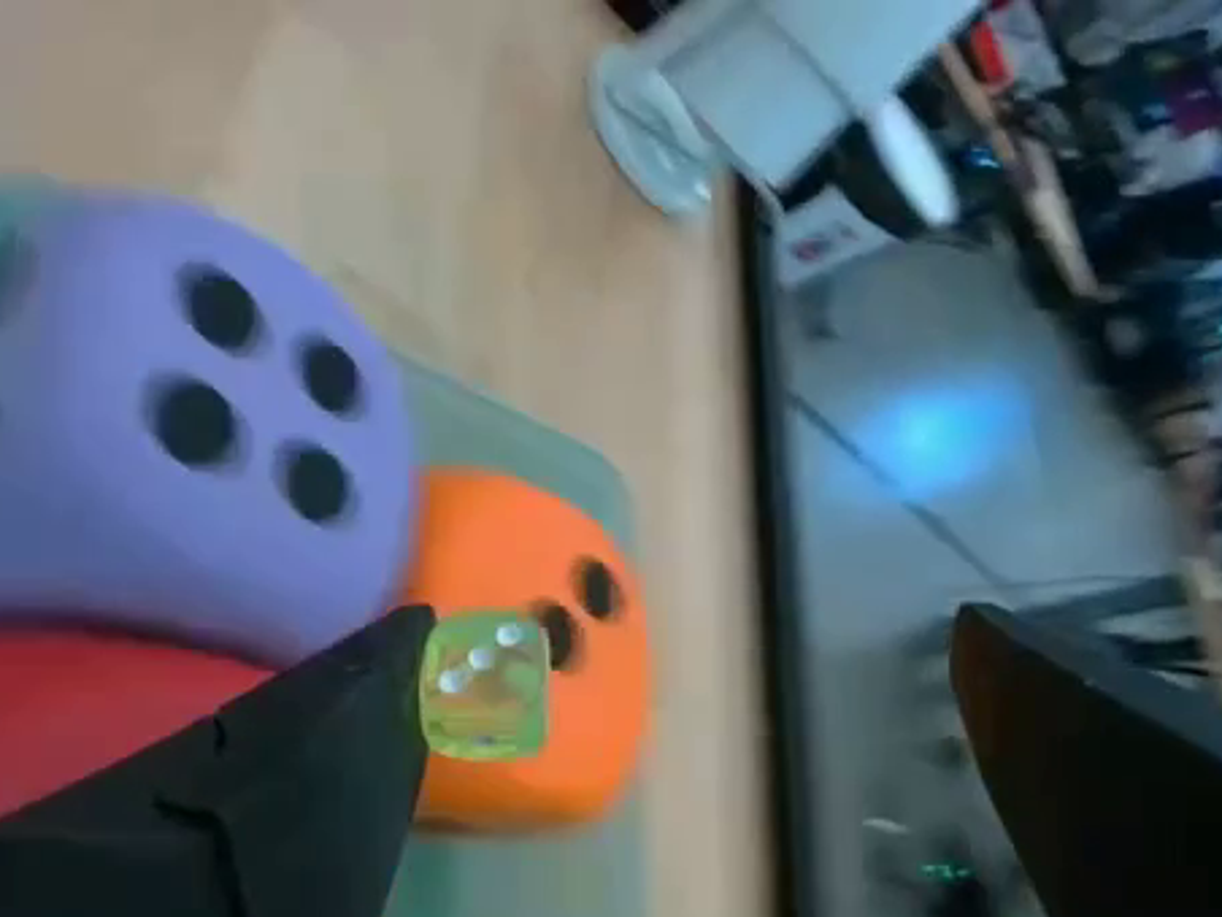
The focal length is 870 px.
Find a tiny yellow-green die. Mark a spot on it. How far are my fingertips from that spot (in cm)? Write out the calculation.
Where the fingertips would meet: at (692, 643), depth ≈ 10.9 cm
Tiny yellow-green die: at (479, 685), depth ≈ 9.9 cm
Forward = object depth - fingertip depth = 9.9 - 10.9 = -1.0 cm
Right of the fingertips ≈ -2.5 cm
Down from the fingertips ≈ 0.3 cm
Total distance = √(forward² + right² + down²) = √((-1.0)² + (-2.5)² + 0.3²) = 2.7 cm
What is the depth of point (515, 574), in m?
0.20
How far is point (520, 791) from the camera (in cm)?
18.4
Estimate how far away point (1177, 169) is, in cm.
400.7
